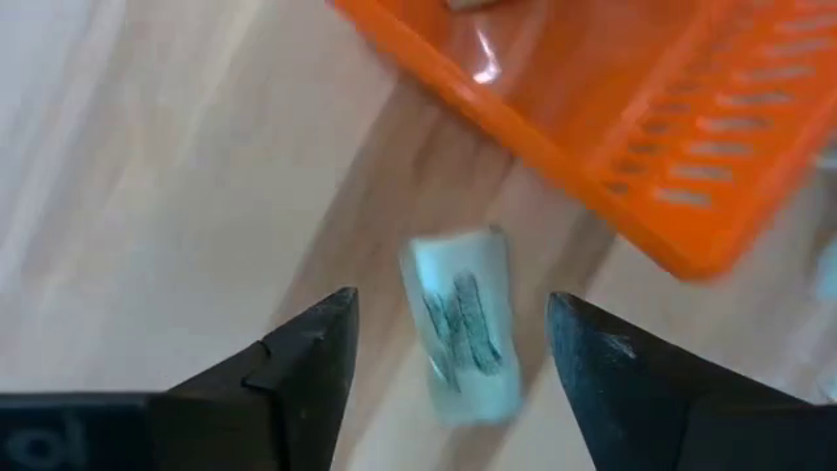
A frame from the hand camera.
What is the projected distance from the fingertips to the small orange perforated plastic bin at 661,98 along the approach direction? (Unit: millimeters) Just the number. 40
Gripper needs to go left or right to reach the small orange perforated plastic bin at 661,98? right
